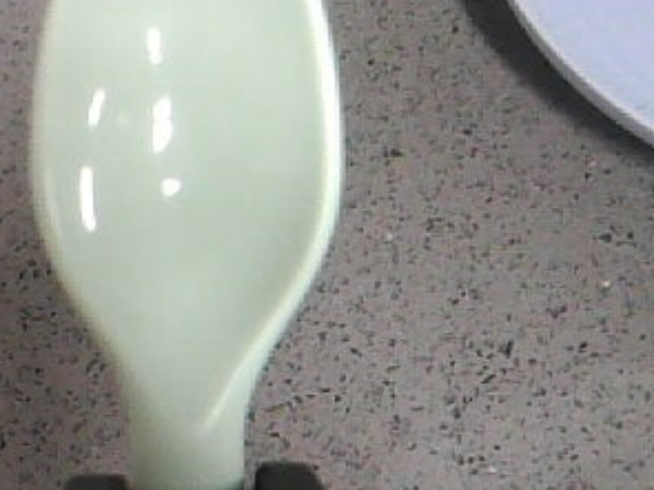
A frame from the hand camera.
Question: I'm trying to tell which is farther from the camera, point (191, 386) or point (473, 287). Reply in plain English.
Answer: It's point (473, 287).

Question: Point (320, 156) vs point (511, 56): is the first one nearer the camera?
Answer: yes

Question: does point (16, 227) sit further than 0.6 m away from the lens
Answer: no

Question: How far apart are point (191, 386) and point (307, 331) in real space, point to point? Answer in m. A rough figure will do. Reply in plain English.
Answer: approx 0.19 m

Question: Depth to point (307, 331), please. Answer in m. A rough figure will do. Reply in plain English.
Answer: Looks like 0.31 m.

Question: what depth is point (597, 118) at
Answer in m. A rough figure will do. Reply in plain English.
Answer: About 0.34 m from the camera.

